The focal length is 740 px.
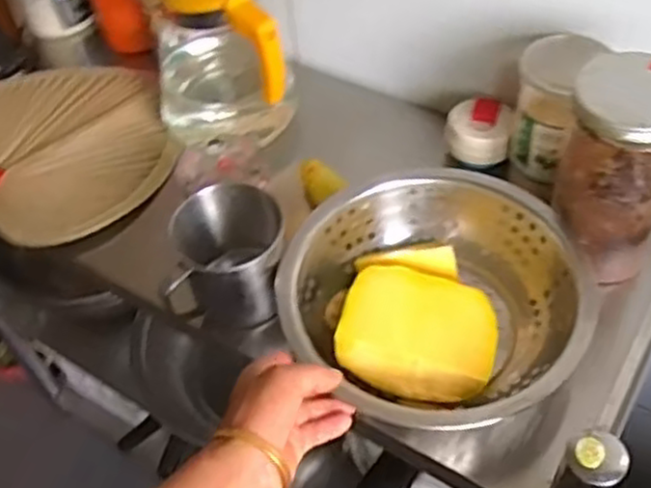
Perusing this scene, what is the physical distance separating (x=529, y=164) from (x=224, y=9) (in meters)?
0.338

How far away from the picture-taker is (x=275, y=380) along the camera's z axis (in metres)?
0.499

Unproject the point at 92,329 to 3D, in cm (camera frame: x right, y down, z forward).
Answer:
(-36.9, 13.5, 117.6)

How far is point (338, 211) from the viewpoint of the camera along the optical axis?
708 mm

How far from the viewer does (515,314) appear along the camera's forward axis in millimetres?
694

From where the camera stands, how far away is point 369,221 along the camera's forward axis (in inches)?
28.75

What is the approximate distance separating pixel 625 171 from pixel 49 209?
62.5 cm

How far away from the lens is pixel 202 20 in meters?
0.762

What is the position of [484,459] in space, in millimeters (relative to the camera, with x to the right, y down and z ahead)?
(142, 193, 660)

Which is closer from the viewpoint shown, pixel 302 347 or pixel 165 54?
pixel 302 347

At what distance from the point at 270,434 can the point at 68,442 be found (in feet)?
3.969

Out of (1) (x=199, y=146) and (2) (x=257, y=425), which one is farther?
(1) (x=199, y=146)

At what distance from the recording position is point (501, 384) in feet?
2.101

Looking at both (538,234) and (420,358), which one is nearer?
(420,358)

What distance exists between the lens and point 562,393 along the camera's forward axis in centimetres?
68.3

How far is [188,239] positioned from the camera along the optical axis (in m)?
0.709

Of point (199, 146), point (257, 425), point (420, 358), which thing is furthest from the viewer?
point (199, 146)

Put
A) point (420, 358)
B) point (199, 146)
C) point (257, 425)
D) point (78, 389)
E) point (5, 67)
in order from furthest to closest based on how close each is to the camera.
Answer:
point (78, 389) → point (5, 67) → point (199, 146) → point (420, 358) → point (257, 425)

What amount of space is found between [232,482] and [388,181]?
379 millimetres

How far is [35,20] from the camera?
102.2 centimetres

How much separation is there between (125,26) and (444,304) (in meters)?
0.608

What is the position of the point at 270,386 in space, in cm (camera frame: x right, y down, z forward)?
(-3.7, 9.5, 49.4)

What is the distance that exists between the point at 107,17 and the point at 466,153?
515 millimetres
